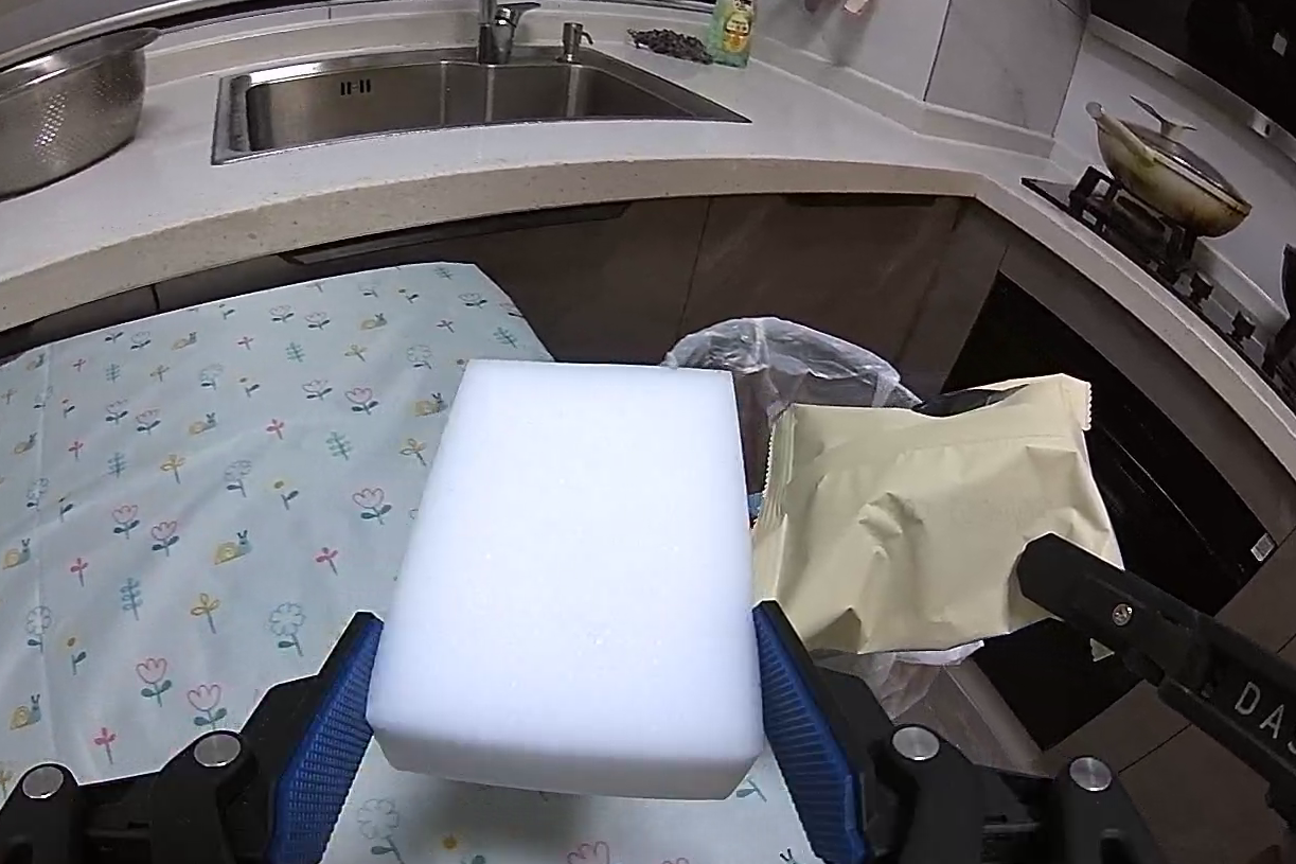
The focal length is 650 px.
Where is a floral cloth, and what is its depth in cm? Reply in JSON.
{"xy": [84, 548], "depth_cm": 26.5}
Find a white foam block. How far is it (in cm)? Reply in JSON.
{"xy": [567, 638], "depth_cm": 10.8}
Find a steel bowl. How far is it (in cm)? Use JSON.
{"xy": [60, 112], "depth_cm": 40.8}
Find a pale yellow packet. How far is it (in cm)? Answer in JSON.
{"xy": [897, 524], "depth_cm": 16.1}
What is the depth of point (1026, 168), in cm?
88.0
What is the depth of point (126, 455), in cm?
31.3
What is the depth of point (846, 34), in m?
0.86
